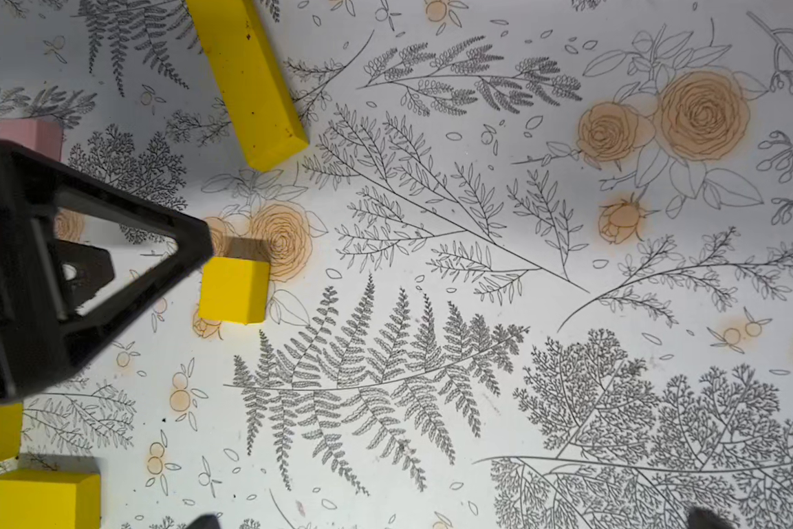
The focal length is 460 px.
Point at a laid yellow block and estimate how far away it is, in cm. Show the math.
Pixel: (234, 287)
Edges: (202, 286), (266, 294)
Size in pixels = √((266 − 202)² + (294 − 286)²) = 64 px
Real size ≈ 3.3 cm
Depth = focal length × real size / size in pixels = 460 × 3.3 / 64 = 23.7 cm
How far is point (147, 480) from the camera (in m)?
0.259
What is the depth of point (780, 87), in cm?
20.5
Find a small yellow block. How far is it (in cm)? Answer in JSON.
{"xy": [41, 505], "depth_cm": 25.5}
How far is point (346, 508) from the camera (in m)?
0.236
